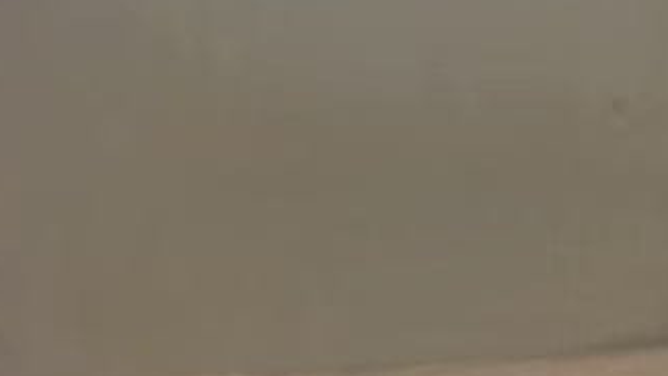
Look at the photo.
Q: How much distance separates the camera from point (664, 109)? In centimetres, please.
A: Approximately 57.1 centimetres.
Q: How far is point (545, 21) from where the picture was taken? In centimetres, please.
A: Approximately 54.0 centimetres.
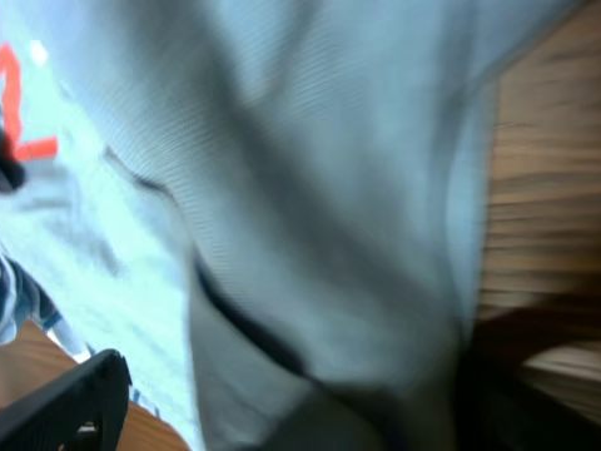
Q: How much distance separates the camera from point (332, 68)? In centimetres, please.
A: Approximately 6.7 centimetres.
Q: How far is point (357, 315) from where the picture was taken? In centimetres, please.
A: Approximately 8.0 centimetres.
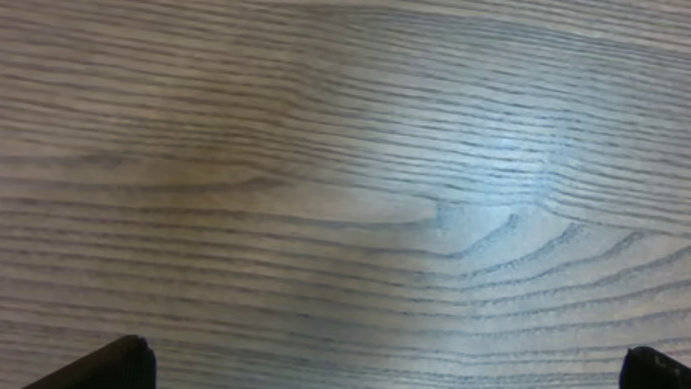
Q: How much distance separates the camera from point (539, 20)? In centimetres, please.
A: Approximately 22.5 centimetres.
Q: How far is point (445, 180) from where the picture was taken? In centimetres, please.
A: Approximately 22.8 centimetres.
